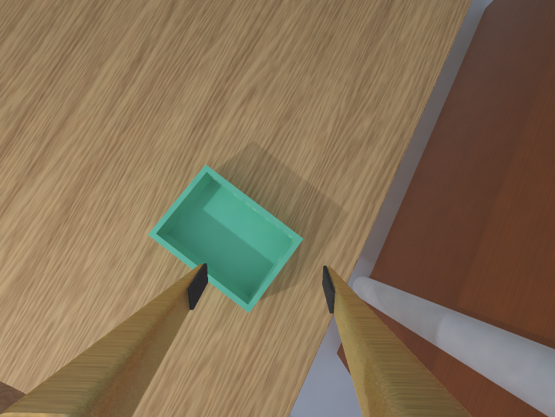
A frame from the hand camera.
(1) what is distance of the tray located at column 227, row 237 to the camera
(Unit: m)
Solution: 0.318 m.
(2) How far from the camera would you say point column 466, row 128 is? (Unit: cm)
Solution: 91.2 cm.
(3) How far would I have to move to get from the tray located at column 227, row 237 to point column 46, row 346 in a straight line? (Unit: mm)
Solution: 237 mm.
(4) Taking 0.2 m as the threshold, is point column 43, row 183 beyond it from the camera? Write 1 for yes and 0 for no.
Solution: 1
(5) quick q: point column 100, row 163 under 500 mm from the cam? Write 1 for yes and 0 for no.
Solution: 1
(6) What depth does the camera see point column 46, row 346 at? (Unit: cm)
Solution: 29.6 cm.
